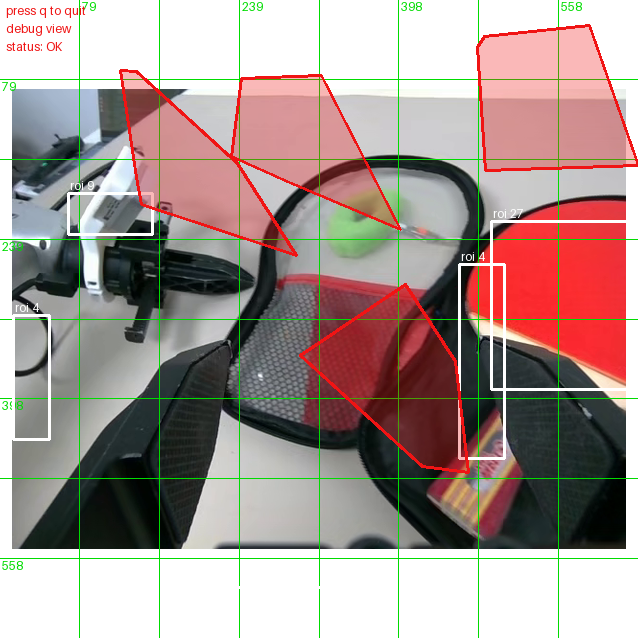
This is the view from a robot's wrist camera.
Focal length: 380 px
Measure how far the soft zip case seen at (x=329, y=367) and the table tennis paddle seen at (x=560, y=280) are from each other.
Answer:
15.9cm
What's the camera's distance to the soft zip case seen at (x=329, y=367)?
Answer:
25.8cm
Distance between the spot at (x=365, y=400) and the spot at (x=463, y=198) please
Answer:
20.8cm
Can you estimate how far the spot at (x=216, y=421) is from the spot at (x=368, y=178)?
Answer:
34.5cm
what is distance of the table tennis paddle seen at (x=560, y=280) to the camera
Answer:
24.0cm
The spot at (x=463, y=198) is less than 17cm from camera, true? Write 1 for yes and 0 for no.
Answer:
0
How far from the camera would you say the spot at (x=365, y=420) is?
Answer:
22.3cm
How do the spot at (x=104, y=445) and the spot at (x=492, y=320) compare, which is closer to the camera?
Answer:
the spot at (x=104, y=445)
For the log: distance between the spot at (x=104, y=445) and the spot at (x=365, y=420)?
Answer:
17.9cm
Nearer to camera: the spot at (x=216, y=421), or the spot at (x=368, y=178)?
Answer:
the spot at (x=216, y=421)
